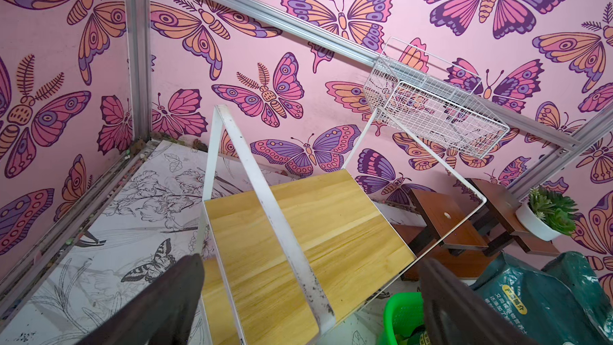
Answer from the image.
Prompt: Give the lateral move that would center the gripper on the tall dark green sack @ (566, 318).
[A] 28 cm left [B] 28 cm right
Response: [B] 28 cm right

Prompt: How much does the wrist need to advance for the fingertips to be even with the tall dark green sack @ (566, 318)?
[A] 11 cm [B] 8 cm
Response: [B] 8 cm

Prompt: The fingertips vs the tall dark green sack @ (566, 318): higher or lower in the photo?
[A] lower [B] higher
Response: [B] higher

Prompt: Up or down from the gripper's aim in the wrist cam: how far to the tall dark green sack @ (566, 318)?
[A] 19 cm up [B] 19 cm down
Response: [B] 19 cm down

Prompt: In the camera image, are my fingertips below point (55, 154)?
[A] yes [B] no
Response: [A] yes

